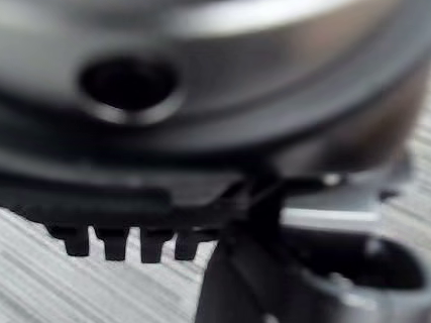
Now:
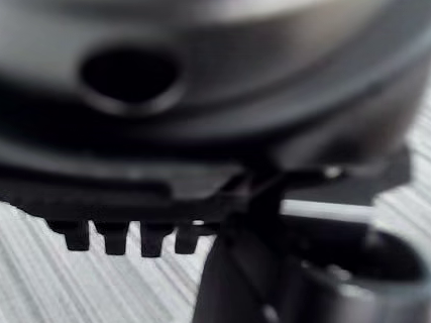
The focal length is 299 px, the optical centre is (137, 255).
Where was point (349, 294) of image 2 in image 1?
moved
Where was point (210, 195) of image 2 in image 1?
on the gripper
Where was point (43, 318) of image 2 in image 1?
out of view
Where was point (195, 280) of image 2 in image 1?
hidden
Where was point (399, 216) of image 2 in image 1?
hidden
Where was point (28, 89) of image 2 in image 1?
on the gripper
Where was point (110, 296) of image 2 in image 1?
[118, 299]
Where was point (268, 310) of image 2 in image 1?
on the gripper
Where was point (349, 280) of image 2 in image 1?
on the gripper
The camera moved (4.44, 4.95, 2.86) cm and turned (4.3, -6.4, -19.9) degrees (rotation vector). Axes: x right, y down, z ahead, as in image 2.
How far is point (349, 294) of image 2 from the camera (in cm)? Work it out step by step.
In image 1: it moved, so can't triangulate
Depth ≈ 4.2 cm
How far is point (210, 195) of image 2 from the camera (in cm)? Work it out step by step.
In image 1: it moves with the camera, so can't triangulate
Depth ≈ 6.5 cm
